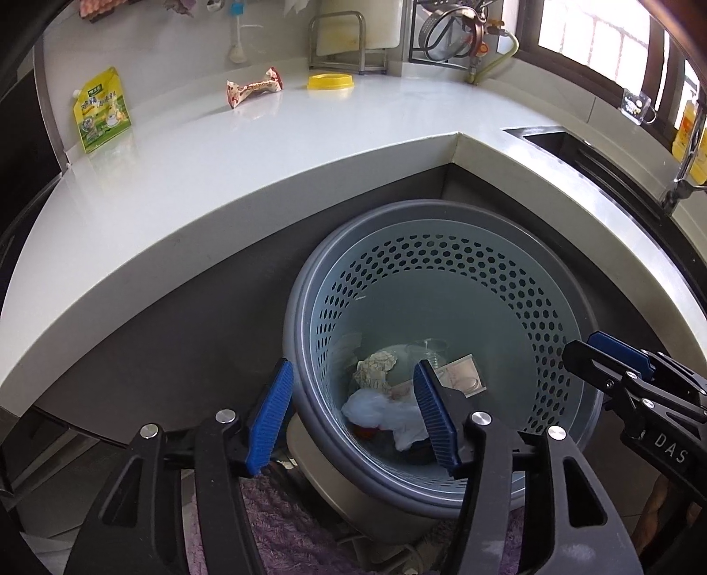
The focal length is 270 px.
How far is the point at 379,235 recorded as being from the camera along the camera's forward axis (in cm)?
24.5

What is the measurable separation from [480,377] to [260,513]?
344mm

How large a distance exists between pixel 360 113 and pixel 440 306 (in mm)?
254

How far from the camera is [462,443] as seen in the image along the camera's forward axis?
6.7 centimetres

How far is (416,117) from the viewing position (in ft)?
0.78

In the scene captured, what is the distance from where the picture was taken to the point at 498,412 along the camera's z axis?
29.2 centimetres

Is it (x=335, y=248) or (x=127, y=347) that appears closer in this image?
(x=127, y=347)

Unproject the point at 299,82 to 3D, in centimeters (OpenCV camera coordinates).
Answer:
(-10.1, -39.5, 37.9)

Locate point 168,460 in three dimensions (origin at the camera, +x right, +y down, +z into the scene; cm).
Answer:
(-5.6, 4.9, 5.5)

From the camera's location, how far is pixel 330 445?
0.13 m

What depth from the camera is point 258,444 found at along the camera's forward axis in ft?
0.23

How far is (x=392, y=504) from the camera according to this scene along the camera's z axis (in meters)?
0.11

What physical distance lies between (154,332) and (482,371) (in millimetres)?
381

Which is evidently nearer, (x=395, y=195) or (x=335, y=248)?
(x=335, y=248)

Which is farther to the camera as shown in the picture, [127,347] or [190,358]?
[190,358]

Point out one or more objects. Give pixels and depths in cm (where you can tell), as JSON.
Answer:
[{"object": "yellow ring lid", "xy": [330, 81]}, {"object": "counter", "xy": [265, 168], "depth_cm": 15.4}, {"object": "twisted red-and-white wrapper", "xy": [254, 87], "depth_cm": 27.8}, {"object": "grey perforated bin", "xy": [442, 310], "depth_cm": 34.8}, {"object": "green-yellow spout pouch", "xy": [102, 111]}]

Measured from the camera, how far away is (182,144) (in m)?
0.20

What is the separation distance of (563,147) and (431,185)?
0.49m
